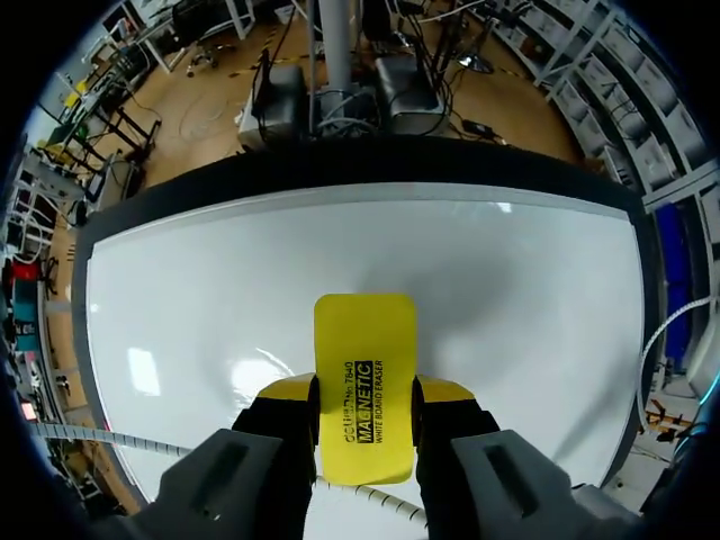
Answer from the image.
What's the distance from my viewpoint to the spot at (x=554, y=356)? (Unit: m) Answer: 0.167 m
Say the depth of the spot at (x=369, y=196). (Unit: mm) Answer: 181 mm
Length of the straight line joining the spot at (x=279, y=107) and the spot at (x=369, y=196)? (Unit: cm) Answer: 81.1 cm
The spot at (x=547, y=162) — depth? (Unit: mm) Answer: 199 mm
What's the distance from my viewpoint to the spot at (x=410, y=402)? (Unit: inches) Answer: 3.6 in
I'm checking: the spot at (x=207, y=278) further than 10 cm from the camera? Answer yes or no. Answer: Yes
